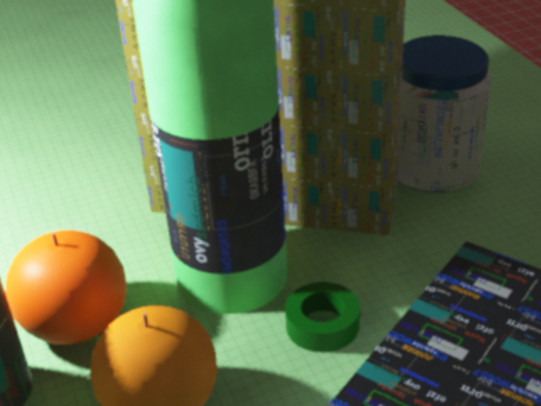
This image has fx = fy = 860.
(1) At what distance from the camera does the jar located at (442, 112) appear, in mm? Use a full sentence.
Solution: The jar located at (442, 112) lies at roughly 707 millimetres from the camera.
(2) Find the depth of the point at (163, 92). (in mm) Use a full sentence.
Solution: Measured from the camera, the point at (163, 92) is 551 millimetres away.
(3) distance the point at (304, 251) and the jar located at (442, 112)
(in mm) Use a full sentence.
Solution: The actual distance between the point at (304, 251) and the jar located at (442, 112) is close to 164 millimetres.
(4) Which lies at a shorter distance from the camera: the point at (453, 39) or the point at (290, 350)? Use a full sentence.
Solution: In this photo, of the point at (453, 39) and the point at (290, 350), the one closer to the camera is the point at (290, 350).
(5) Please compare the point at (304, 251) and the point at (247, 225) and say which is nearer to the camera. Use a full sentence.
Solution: In the comparison between the point at (304, 251) and the point at (247, 225), the closer to the camera is the point at (247, 225).
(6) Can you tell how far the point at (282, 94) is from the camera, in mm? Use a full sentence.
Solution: The camera is separated from the point at (282, 94) by 659 millimetres.
